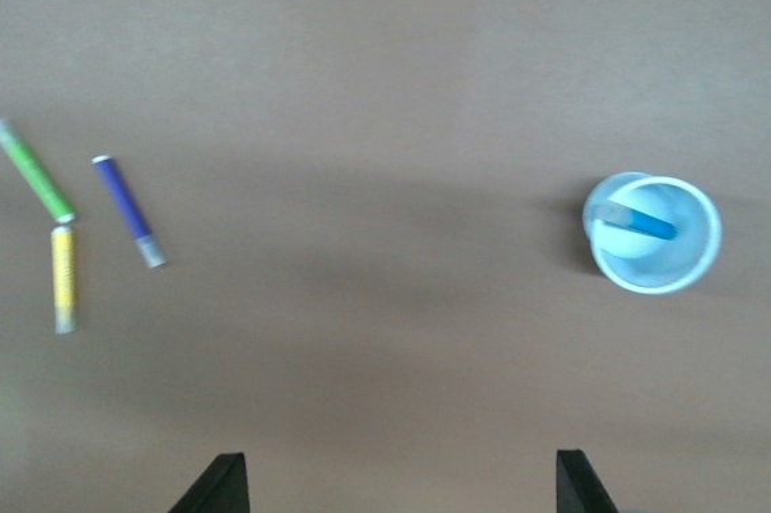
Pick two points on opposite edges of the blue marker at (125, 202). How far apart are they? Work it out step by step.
Actual size: about 13.0 cm
Edges: (101, 156), (158, 264)
Size in pixels = sqrt((158 - 101)^2 + (264 - 156)^2) = 122 px
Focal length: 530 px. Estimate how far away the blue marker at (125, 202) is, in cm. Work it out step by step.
Depth = focal length * actual size / size in pixels = 530 * 13.0 / 122 = 56.5 cm
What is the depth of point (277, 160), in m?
0.537
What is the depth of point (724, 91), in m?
0.444
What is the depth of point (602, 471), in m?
0.548
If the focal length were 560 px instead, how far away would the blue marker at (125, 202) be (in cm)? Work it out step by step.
Depth = focal length * actual size / size in pixels = 560 * 13.0 / 122 = 59.7 cm
